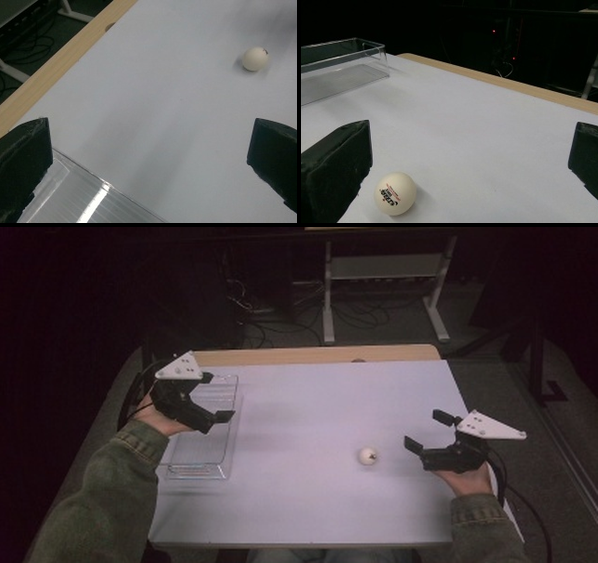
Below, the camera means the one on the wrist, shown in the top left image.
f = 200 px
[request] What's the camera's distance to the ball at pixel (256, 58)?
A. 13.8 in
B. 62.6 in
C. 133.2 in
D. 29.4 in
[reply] A
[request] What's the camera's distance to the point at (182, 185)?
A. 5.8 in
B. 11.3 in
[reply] B
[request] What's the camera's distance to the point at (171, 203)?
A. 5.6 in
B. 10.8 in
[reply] B
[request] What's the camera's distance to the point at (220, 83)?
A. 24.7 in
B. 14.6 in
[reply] B
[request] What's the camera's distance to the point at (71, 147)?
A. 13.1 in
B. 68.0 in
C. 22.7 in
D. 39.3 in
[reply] A
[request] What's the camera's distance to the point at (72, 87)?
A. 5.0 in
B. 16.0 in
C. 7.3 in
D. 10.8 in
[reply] B
